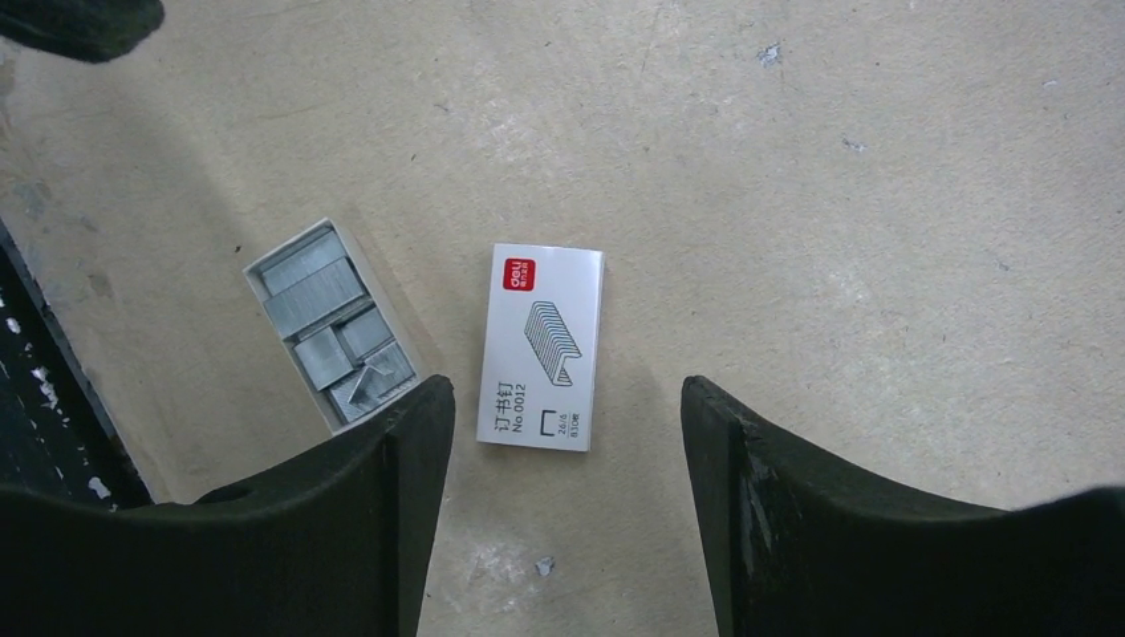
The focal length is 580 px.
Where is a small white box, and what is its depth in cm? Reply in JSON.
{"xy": [544, 288], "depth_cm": 15.4}
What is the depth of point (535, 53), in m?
0.173
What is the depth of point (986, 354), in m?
0.164
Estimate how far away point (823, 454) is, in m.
0.092
